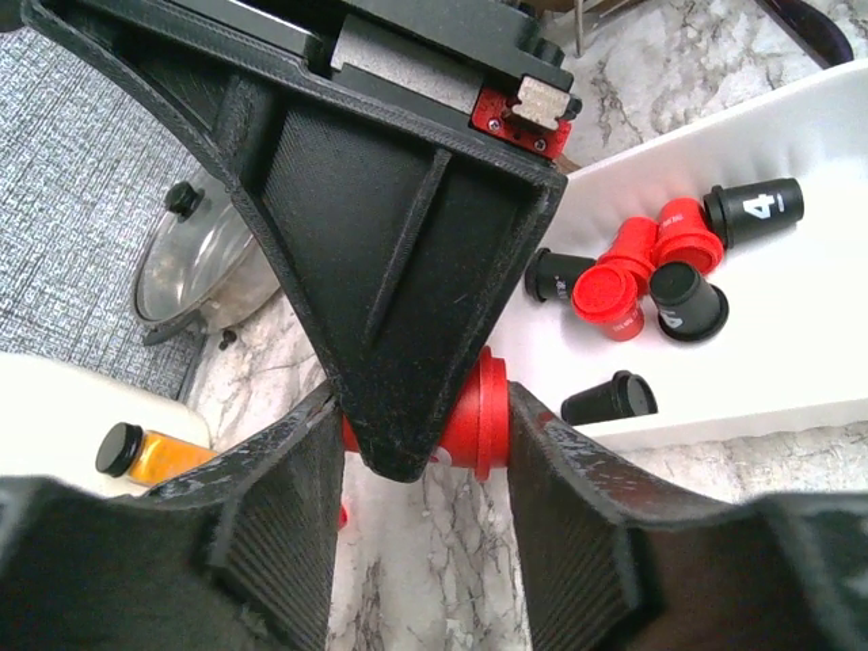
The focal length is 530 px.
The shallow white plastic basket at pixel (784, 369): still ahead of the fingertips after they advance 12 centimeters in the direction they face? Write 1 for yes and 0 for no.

0

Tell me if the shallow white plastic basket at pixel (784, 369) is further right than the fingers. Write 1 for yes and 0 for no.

1

